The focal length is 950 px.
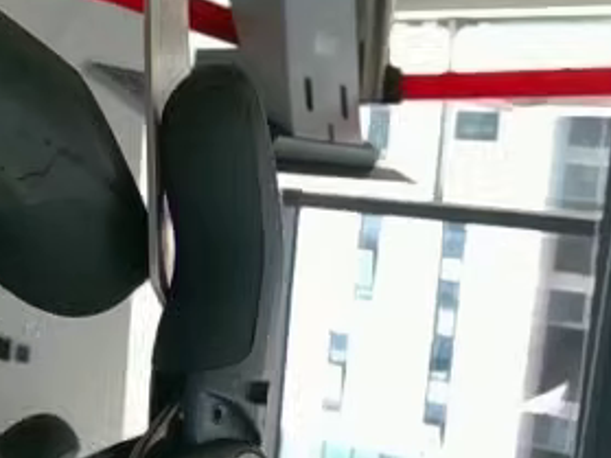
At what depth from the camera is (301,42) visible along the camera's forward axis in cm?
132.7

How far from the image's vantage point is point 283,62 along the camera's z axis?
4.242ft

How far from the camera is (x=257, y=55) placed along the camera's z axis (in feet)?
4.299

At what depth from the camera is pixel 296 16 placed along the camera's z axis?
51.70 inches

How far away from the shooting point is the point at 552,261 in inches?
149.74
